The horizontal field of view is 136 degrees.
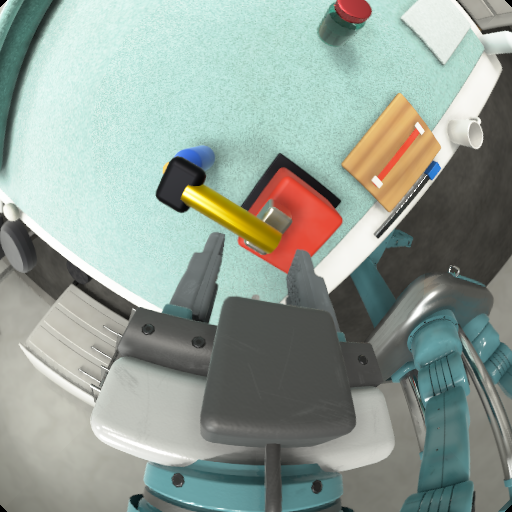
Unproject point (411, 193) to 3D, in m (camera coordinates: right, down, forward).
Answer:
(0.406, -0.163, 0.444)

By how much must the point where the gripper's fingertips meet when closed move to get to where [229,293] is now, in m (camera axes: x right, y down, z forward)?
(-0.079, 0.109, 0.464)

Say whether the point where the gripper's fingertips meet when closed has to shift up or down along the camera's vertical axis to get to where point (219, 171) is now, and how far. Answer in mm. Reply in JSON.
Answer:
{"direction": "up", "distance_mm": 185}

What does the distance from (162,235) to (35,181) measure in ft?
1.842

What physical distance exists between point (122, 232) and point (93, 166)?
208 millimetres

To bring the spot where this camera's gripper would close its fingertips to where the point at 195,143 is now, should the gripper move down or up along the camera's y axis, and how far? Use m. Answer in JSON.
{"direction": "up", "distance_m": 0.242}

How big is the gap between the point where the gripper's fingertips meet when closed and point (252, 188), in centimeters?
33.5

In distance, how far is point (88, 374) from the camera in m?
1.170

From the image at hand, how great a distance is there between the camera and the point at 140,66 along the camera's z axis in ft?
0.979

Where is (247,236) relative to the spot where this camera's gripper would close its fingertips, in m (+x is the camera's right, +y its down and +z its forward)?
(-0.012, -0.026, 0.121)

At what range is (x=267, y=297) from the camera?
62.5cm

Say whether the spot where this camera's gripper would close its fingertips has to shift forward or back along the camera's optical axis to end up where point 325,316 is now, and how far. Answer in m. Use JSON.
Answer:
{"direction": "back", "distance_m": 0.103}

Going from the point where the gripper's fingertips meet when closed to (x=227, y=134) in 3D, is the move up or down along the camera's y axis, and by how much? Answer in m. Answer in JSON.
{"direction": "up", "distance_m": 0.253}

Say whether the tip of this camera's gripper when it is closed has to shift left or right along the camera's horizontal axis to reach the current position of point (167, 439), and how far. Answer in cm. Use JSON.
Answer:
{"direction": "left", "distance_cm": 2.3}

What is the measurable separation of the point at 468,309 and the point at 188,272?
719 mm

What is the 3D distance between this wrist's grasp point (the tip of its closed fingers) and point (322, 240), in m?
0.259

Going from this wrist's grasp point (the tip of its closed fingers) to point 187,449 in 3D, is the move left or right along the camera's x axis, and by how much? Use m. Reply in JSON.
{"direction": "left", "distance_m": 0.018}

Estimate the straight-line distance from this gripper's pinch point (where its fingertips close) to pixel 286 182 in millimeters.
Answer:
218

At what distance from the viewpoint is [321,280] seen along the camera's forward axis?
125 millimetres

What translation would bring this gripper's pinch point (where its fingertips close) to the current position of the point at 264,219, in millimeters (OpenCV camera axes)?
(11, -55, 158)
